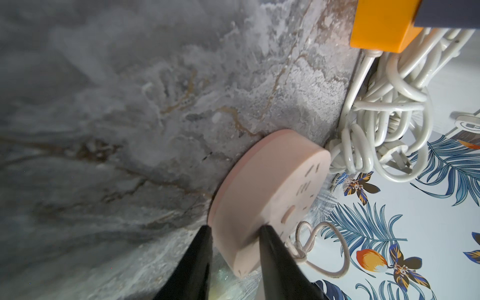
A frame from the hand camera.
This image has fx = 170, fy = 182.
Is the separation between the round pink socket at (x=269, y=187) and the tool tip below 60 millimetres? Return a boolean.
True
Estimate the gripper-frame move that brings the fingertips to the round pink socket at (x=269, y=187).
Right by 17 millimetres, up by 29 millimetres and forward by 6 millimetres
